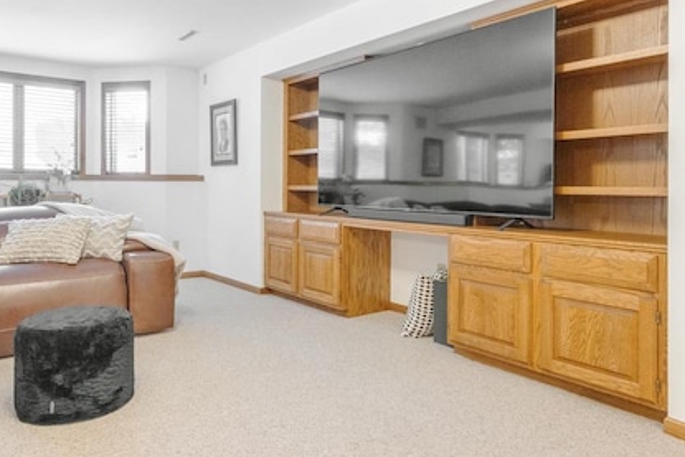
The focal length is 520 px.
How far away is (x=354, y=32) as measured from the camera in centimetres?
384

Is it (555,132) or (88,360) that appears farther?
(555,132)

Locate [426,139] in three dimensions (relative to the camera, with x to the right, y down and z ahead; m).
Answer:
(0.55, -0.60, 3.47)

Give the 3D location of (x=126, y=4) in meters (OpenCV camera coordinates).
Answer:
(-1.66, -1.72, 3.69)

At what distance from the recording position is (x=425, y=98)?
3.45m

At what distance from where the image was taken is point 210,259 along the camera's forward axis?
5.92 m

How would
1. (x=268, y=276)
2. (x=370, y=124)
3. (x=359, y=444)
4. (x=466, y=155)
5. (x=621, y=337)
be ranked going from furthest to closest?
1. (x=268, y=276)
2. (x=370, y=124)
3. (x=466, y=155)
4. (x=621, y=337)
5. (x=359, y=444)

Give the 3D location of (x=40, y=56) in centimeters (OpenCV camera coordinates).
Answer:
(-333, -189, 525)

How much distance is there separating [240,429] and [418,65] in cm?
250

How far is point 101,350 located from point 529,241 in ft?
7.15

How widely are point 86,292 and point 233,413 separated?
1534mm

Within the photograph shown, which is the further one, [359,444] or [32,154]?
[32,154]

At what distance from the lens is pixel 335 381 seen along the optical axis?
2828mm

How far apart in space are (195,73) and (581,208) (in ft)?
15.0

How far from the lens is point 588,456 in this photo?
218cm

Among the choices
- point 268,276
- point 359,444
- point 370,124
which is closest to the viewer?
point 359,444

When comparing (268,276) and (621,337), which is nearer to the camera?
(621,337)

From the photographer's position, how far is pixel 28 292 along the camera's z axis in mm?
3046

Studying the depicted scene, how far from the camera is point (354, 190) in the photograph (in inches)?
163

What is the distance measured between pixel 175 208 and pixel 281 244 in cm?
177

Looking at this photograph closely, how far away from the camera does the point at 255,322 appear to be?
158 inches

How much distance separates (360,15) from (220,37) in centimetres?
157

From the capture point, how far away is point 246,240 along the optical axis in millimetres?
5271
